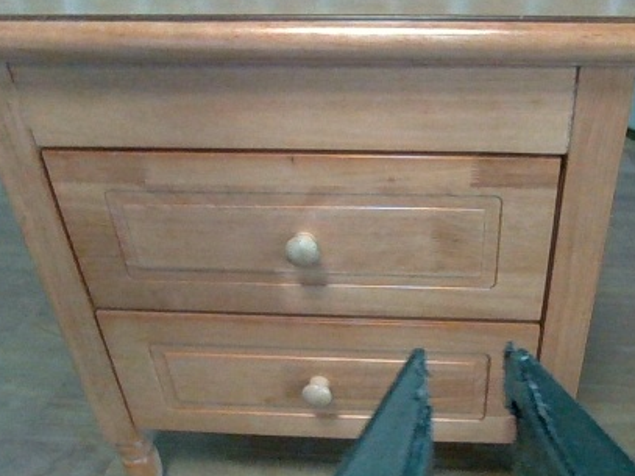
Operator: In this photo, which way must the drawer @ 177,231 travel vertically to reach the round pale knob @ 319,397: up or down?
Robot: down
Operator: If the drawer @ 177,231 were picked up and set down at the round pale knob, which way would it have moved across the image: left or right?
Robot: right
